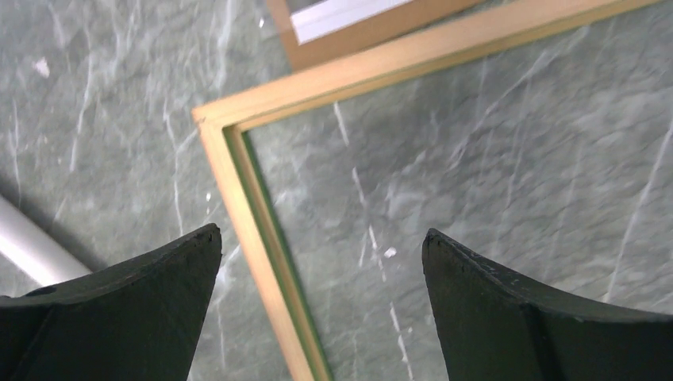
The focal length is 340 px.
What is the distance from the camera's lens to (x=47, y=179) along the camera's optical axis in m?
0.244

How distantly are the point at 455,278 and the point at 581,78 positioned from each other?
15.4cm

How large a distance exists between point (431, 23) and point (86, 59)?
0.214m

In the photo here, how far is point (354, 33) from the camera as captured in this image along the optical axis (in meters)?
0.189

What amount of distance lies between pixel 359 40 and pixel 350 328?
7.52 inches

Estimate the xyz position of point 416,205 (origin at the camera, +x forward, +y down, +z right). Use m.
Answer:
(0.217, 0.008, 0.051)

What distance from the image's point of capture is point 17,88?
229mm

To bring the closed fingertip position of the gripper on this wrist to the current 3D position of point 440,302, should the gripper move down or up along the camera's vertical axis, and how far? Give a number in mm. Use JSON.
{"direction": "down", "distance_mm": 22}

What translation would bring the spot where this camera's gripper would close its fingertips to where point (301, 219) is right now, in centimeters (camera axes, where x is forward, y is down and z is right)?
(7.9, 0.0, -1.7)

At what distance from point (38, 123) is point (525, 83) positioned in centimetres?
31.5

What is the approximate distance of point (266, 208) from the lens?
22.2cm

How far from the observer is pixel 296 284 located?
9.36 inches

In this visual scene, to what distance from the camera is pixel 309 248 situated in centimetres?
23.3

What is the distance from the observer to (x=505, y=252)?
21.8 cm

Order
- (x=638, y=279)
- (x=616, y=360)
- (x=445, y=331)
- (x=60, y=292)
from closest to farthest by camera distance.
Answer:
1. (x=616, y=360)
2. (x=60, y=292)
3. (x=445, y=331)
4. (x=638, y=279)

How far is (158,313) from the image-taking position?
9.6 centimetres

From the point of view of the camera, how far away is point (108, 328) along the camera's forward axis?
0.247ft

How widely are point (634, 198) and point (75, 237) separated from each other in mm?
377

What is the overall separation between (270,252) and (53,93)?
0.180 m

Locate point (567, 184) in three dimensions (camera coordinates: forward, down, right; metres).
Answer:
(0.202, -0.005, 0.138)

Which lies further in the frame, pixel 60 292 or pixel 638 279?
pixel 638 279

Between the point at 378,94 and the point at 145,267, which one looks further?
the point at 378,94

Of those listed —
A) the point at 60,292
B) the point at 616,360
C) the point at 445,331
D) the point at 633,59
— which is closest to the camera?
the point at 616,360

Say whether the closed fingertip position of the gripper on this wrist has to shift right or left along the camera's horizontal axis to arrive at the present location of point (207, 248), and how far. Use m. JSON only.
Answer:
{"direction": "left", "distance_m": 0.043}

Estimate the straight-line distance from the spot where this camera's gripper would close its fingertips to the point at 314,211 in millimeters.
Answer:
77

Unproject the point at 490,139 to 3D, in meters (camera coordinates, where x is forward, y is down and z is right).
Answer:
(0.200, -0.031, 0.091)
